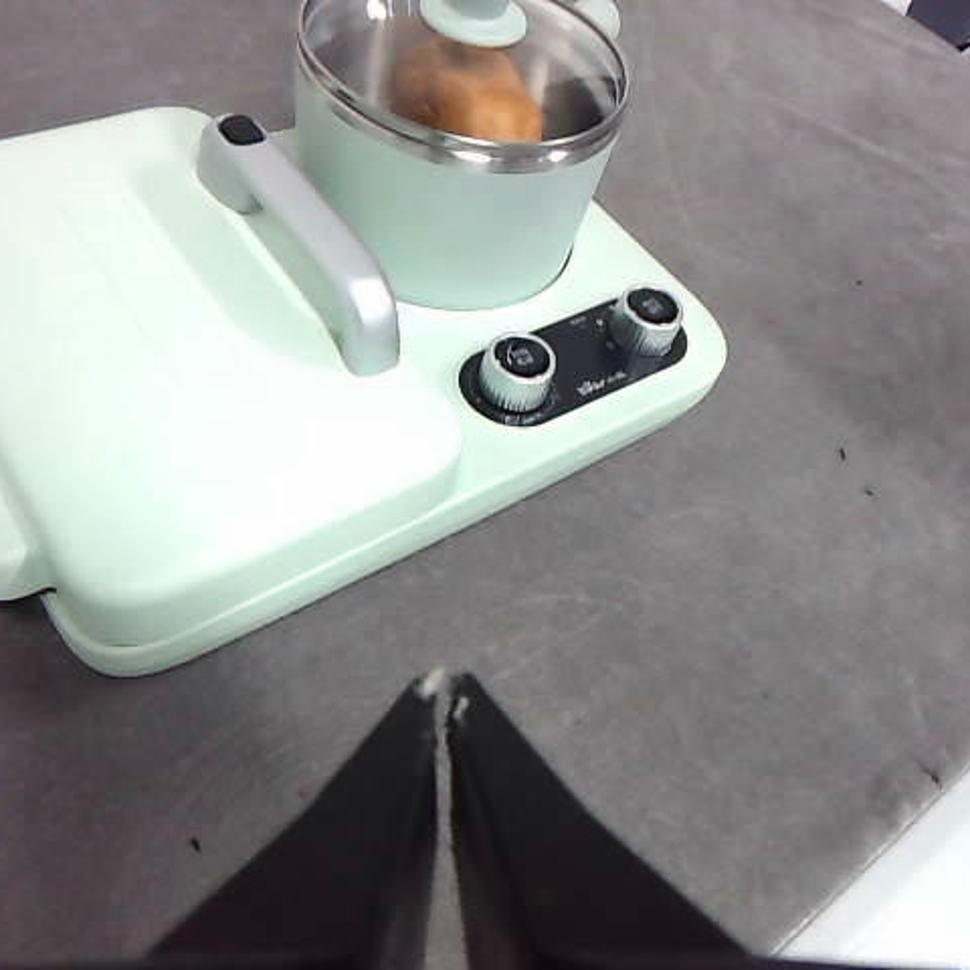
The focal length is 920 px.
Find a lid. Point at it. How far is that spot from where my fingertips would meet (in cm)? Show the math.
Where the fingertips would meet: pixel (450, 706), depth ≈ 12.3 cm
Lid: pixel (530, 95), depth ≈ 43.5 cm
Ahead = object depth - fingertip depth = 43.5 - 12.3 = 31.2 cm
Right of the fingertips ≈ 4.0 cm
Down from the fingertips ≈ -21.4 cm
Distance = sqrt(ahead^2 + right^2 + down^2) = sqrt(31.2^2 + 4.0^2 + (-21.4)^2) = 38.0 cm
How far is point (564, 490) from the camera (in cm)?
47.4
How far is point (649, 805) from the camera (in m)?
0.385
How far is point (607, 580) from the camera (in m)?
0.446
